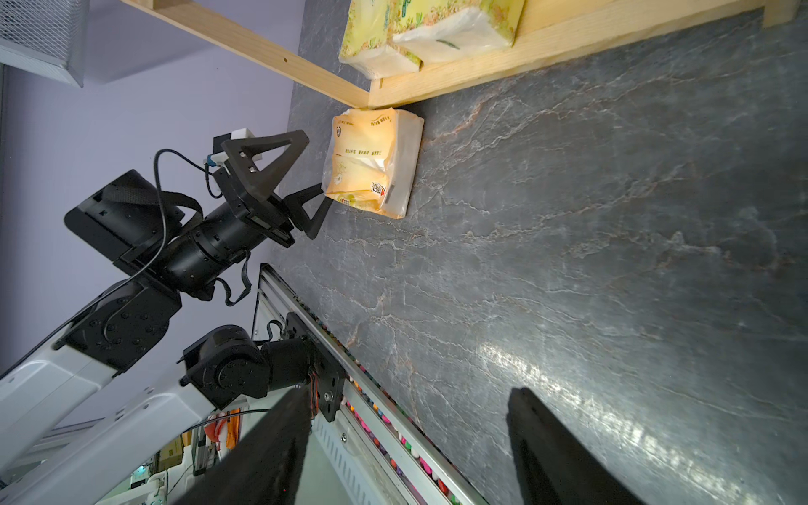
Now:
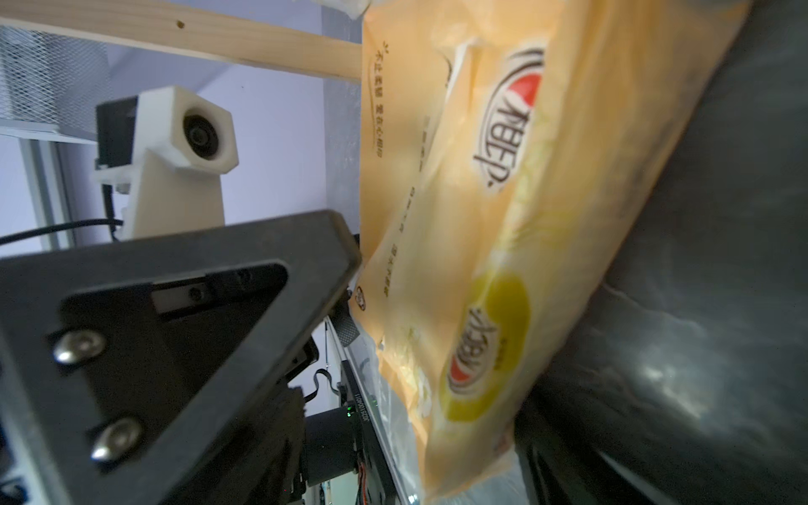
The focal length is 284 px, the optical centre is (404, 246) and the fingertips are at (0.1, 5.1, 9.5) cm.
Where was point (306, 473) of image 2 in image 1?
[272, 376]
